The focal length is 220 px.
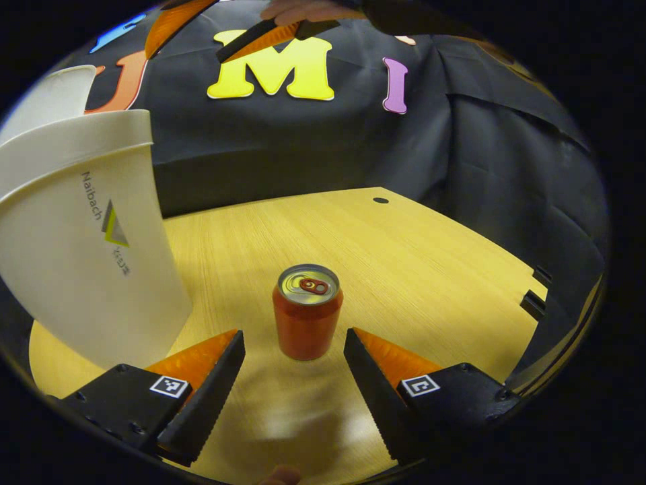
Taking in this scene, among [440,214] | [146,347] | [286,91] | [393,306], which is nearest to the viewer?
[146,347]

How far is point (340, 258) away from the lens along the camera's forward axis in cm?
37.7

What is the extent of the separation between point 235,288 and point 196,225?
0.261 metres

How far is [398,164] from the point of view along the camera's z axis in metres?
0.717

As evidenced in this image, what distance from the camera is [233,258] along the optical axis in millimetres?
355

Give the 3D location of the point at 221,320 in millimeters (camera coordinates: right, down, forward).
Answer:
(-127, 113, 236)

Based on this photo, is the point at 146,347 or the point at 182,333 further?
the point at 182,333

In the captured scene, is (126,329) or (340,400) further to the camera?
(340,400)

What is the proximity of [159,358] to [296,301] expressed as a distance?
18.3 centimetres

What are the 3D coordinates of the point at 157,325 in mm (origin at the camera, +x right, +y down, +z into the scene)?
(-170, 99, 160)

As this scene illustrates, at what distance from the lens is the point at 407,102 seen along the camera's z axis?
586 millimetres

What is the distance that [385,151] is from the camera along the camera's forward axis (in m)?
0.661

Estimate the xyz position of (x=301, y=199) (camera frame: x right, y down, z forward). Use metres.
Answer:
(-0.059, -0.140, 0.607)

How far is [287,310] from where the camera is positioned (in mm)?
154

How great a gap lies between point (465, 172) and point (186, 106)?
93.6cm

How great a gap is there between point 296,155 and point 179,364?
22.52 inches

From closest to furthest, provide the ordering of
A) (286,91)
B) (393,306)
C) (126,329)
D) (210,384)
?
1. (210,384)
2. (126,329)
3. (393,306)
4. (286,91)

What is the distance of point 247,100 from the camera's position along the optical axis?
378 mm

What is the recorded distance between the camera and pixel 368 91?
0.510 meters

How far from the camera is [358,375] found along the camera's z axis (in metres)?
0.107

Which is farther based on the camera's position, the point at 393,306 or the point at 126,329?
the point at 393,306

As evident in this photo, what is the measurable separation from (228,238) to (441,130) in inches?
33.77

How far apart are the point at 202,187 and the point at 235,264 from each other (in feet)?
0.909
